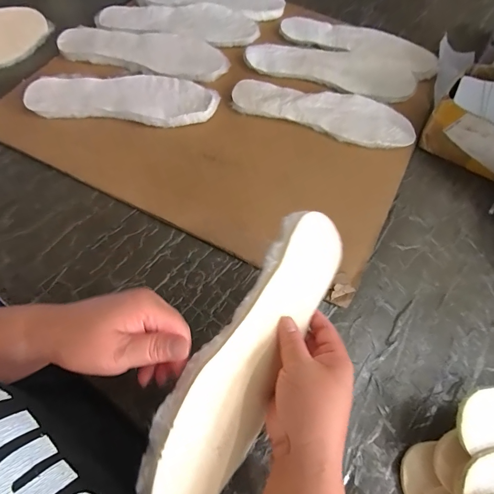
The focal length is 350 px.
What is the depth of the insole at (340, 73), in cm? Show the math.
Endpoints: (247, 46), (416, 87)
Actual size ~ 29.5 cm
Apparent size = sqrt((416 - 247)**2 + (87 - 46)**2) = 174 px
Depth = focal length * actual size / apparent size = 350 * 29.5 / 174 = 59.3 cm
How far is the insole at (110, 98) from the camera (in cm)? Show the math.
Endpoints: (24, 90), (217, 106)
Actual size ~ 30.0 cm
Apparent size = sqrt((217 - 24)**2 + (106 - 90)**2) = 194 px
Depth = focal length * actual size / apparent size = 350 * 30.0 / 194 = 54.1 cm
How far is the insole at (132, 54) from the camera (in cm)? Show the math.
Endpoints: (57, 38), (230, 65)
Actual size ~ 29.5 cm
Apparent size = sqrt((230 - 57)**2 + (65 - 38)**2) = 175 px
Depth = focal length * actual size / apparent size = 350 * 29.5 / 175 = 59.0 cm
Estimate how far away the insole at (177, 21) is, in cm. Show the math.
Endpoints: (101, 10), (260, 35)
Actual size ~ 29.2 cm
Apparent size = sqrt((260 - 101)**2 + (35 - 10)**2) = 161 px
Depth = focal length * actual size / apparent size = 350 * 29.2 / 161 = 63.5 cm
